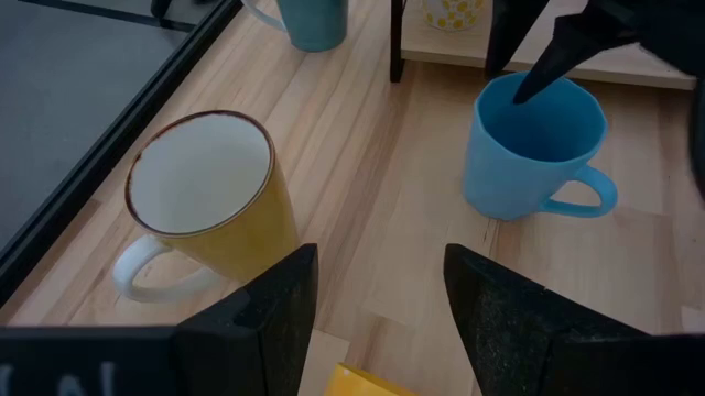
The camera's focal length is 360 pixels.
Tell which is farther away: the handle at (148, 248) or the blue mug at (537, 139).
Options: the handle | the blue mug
the blue mug
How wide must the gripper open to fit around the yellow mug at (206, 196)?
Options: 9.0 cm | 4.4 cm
9.0 cm
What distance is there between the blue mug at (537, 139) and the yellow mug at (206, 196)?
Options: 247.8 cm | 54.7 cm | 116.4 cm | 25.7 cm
25.7 cm
